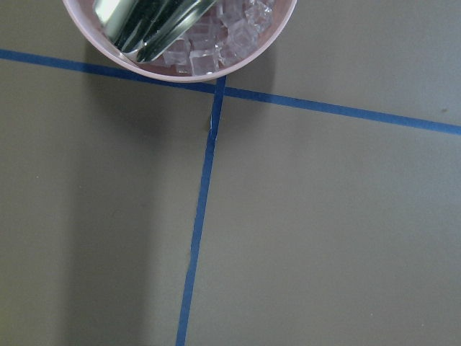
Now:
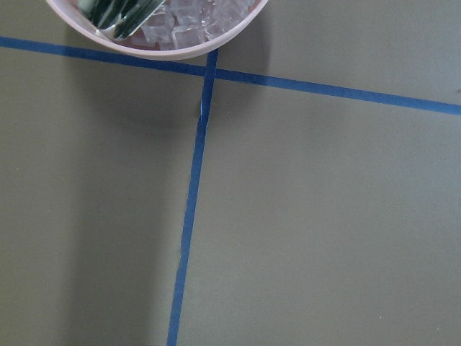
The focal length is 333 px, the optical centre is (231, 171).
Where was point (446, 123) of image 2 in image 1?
[432, 139]
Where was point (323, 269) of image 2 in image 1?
[320, 271]
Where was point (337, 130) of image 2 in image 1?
[334, 145]
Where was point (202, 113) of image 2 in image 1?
[211, 127]
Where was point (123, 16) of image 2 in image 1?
[145, 41]
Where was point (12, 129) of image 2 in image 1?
[33, 140]
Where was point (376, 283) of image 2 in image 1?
[368, 284]
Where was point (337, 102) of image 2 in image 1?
[335, 119]
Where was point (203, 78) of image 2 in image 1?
[213, 95]
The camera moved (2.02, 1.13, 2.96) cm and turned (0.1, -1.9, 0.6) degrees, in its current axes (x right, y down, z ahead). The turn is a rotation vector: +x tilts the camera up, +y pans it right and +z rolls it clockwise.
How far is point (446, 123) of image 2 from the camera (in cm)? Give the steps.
Same point in image 1: (432, 139)
Lens distortion: small
Without the rotation = (432, 139) rotated by (-0.1, 1.9, -0.6) degrees = (447, 137)
Shift in y = 137 - 123 = 14 px
Pixels from centre = 137 - 171 = -34 px
Depth = (focal length * move down - pixels from centre * move ahead) / shift = (333 * 1.13 - (-34) * 2.96) / 14 = (376.29 - (-100.64)) / 14 = 476.93 / 14 = 34.1 cm
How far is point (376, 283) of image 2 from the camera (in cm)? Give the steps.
Same point in image 1: (368, 284)
Lens distortion: small
Without the rotation = (368, 284) rotated by (-0.1, 1.9, -0.6) degrees = (382, 285)
Shift in x = 382 - 376 = 6 px, too small to triangulate
Depth by eye ~ 35.1 cm
